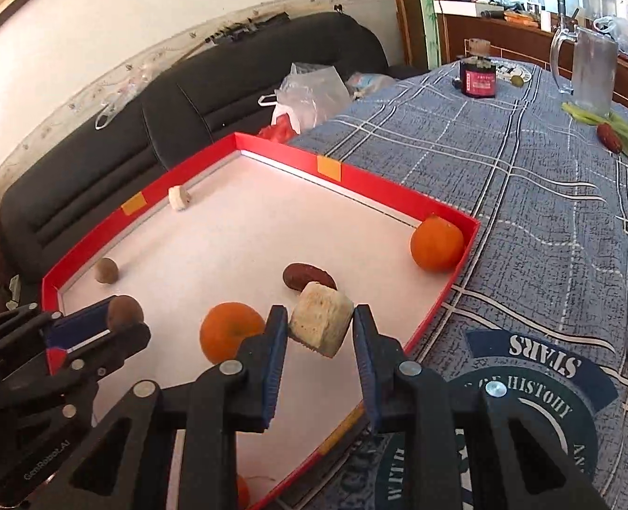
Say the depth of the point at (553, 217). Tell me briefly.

The camera sees the point at (553, 217) at a depth of 0.17 m.

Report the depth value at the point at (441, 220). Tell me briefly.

The z-distance from the camera to the point at (441, 220) is 0.15 m.

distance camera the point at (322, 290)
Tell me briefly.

The camera is separated from the point at (322, 290) by 0.12 m.

